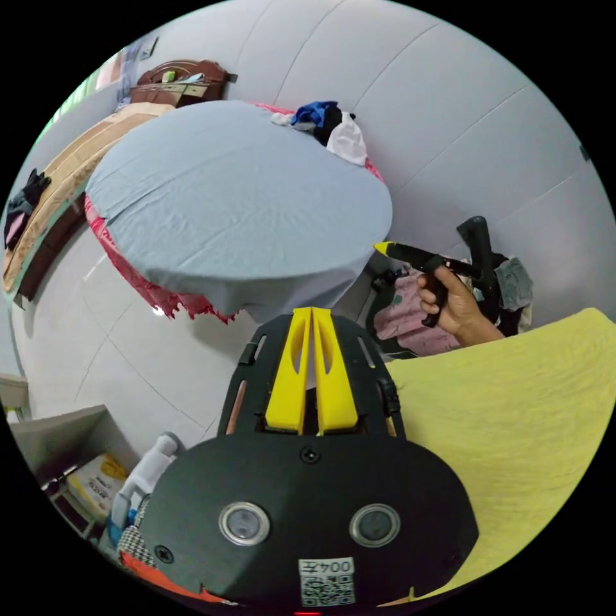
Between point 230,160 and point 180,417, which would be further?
point 180,417

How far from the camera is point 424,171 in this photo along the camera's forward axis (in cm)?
78.2

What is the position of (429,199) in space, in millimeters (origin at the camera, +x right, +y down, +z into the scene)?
(778, -756, 909)

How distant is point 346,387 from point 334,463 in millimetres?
34

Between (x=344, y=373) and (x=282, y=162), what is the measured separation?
827 mm

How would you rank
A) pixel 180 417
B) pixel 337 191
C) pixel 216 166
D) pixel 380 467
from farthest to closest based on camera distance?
pixel 180 417 → pixel 337 191 → pixel 216 166 → pixel 380 467

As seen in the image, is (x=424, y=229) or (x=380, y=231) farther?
(x=424, y=229)

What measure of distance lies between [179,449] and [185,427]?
0.213 m

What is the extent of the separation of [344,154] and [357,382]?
1169mm

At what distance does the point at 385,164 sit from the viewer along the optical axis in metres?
0.883

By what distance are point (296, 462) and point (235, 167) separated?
2.420 feet

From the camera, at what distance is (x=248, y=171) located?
18.93 inches

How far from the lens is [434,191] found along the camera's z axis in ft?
2.779

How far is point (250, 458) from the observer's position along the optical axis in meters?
0.043

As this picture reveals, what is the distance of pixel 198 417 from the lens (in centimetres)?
101.4

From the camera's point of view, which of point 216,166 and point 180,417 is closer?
point 216,166

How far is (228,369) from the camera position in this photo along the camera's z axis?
46.96 inches

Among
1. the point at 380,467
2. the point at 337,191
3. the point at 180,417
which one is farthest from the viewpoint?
the point at 180,417

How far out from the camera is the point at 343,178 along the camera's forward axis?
701 mm

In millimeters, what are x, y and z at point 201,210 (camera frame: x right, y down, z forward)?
(-299, -275, 383)

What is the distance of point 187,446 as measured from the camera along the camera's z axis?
2.954ft

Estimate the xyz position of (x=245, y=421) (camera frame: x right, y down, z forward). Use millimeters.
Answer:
(-25, 41, 58)

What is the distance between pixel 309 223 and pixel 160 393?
4.733 feet
